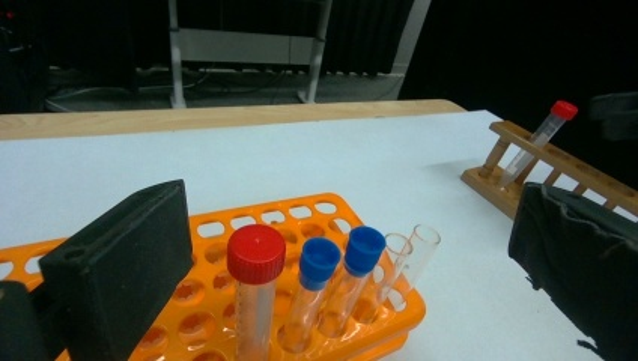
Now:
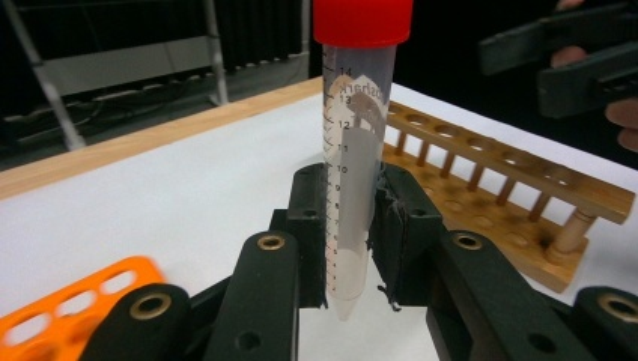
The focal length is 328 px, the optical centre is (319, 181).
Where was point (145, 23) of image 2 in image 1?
[264, 14]
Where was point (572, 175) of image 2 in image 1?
out of view
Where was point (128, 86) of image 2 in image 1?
[231, 65]
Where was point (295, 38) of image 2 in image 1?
[388, 59]
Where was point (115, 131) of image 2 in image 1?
[211, 101]
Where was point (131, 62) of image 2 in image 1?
[245, 45]
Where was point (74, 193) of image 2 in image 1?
[250, 138]
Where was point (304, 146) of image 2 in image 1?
[429, 154]
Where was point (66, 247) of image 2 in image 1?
[251, 176]
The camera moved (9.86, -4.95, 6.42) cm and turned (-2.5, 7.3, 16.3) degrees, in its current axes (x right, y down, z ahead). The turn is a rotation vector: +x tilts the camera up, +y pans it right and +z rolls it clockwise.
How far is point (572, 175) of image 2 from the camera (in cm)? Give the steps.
Match in image 1: out of view, so can't triangulate
Depth by eye ≈ 24.1 cm
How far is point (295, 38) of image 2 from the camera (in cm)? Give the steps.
Match in image 1: (388, 59)
Lens distortion: small
Without the rotation = (388, 59) rotated by (2.5, -7.3, -16.3) degrees = (308, 35)
Parallax in x = 308 − 295 = 13 px
Pixels from centre = 308 − 319 = -11 px
Depth = (focal length × move right − pixels from centre × move ahead) / parallax = (328 × 9.86 − (-11) × 6.42) / 13 = (3234.08 − (-70.62)) / 13 = 3304.7 / 13 = 254.2 cm
